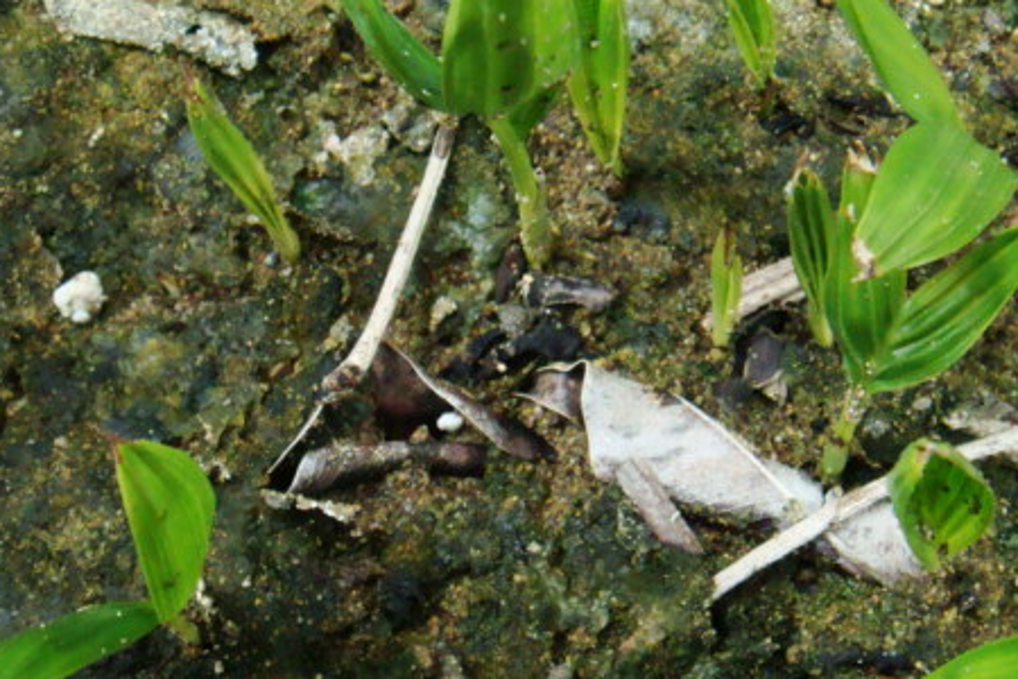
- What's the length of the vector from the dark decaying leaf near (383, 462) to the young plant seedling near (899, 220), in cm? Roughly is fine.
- Roughly 8 centimetres.
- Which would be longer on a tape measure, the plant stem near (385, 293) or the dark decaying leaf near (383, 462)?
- The plant stem.
